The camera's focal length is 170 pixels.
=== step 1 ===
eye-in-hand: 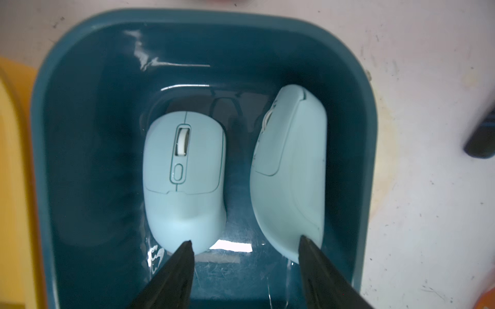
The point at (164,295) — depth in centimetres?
6.3 centimetres

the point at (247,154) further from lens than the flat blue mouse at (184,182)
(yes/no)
yes

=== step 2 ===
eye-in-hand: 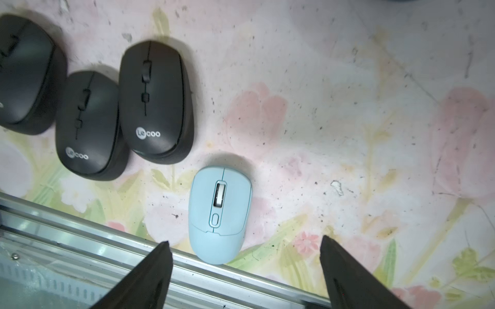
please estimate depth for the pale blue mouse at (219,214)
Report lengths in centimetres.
15.5 centimetres

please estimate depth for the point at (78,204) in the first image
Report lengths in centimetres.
9.9 centimetres

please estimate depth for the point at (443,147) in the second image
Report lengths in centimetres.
15.9 centimetres

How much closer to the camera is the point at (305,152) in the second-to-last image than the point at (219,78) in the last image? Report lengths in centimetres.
6.0 centimetres

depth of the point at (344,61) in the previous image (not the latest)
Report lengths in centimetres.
8.3 centimetres

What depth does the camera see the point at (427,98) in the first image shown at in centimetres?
15.2 centimetres

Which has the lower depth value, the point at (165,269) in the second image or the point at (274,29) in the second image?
the point at (165,269) in the second image

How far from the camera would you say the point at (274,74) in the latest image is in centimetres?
15.3 centimetres

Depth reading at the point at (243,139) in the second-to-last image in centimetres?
14.4 centimetres

